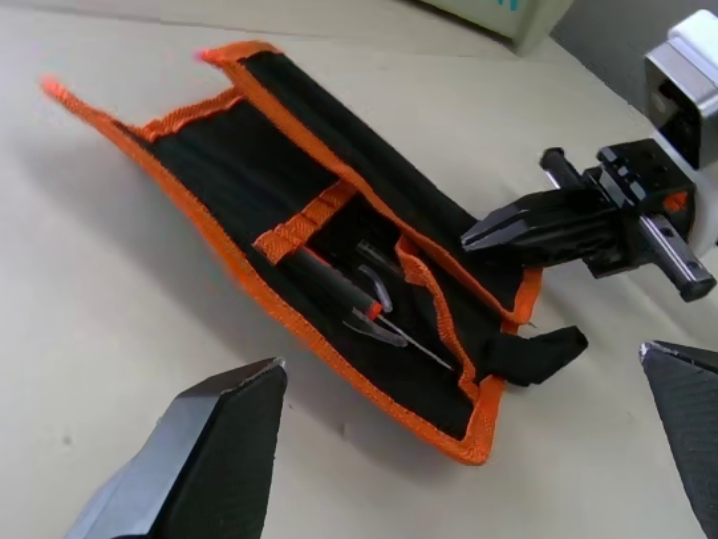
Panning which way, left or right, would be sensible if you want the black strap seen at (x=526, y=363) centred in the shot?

Right.

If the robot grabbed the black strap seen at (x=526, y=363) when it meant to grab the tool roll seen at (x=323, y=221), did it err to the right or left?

Right.

